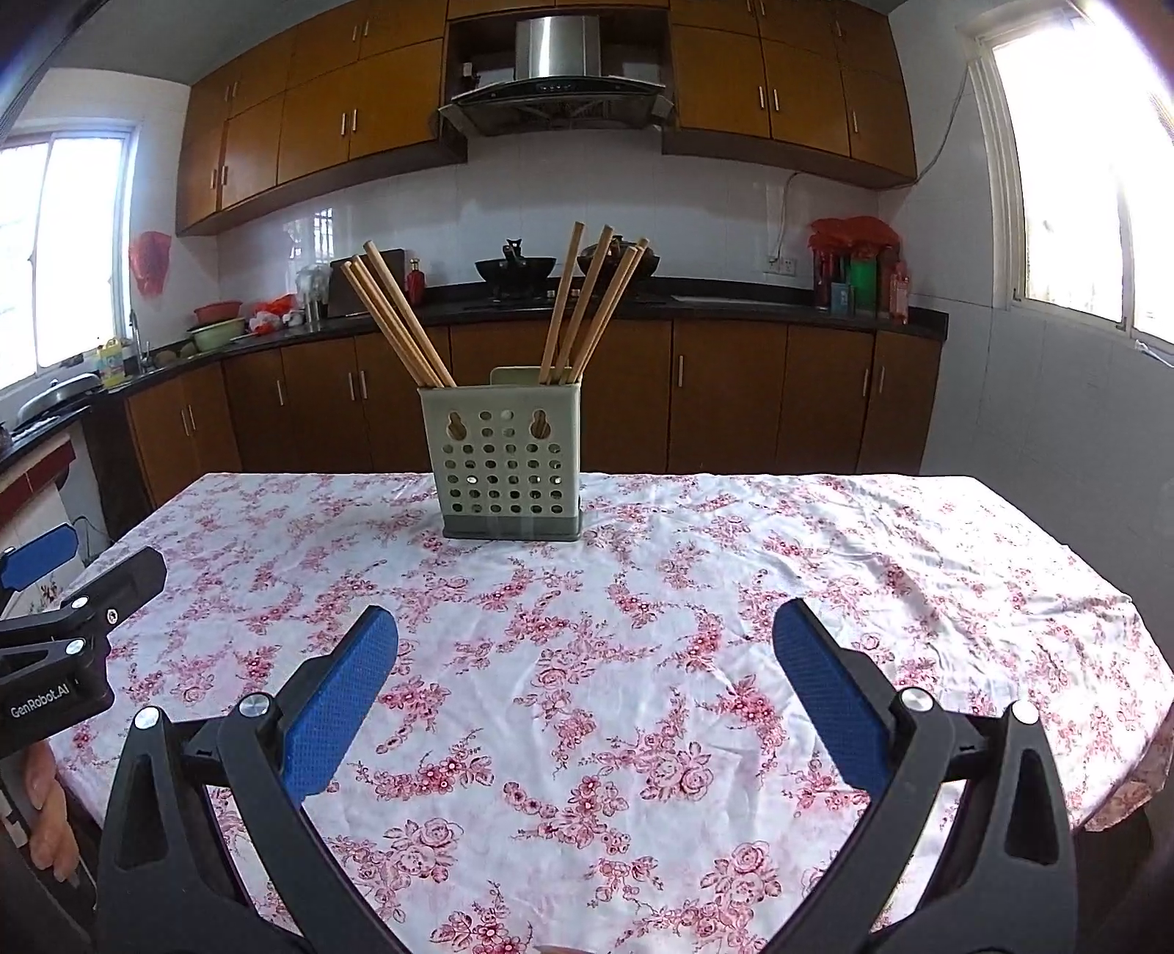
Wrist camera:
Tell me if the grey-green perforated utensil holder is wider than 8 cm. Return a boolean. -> True
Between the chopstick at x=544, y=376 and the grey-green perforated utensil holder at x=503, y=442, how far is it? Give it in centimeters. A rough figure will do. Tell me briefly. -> Roughly 6 cm.
